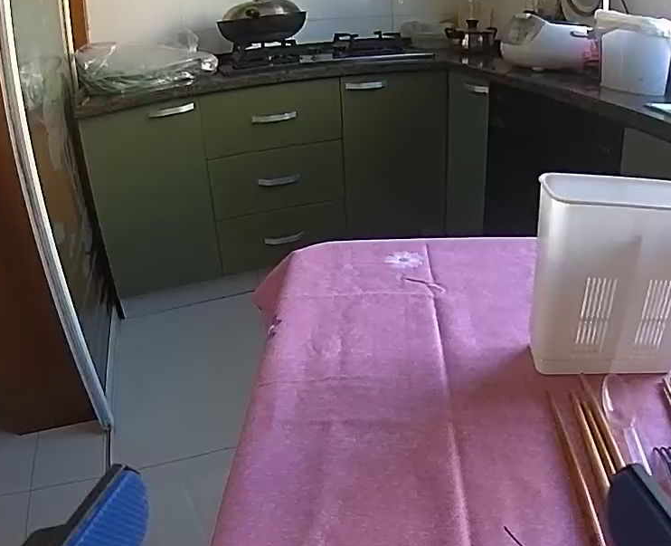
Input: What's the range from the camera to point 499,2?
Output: about 216.2 cm
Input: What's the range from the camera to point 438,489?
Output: about 34.5 cm
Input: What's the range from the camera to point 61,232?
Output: about 137.4 cm
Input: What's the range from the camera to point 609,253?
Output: about 37.5 cm
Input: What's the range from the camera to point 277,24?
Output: about 181.4 cm
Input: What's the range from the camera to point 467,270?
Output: about 61.2 cm
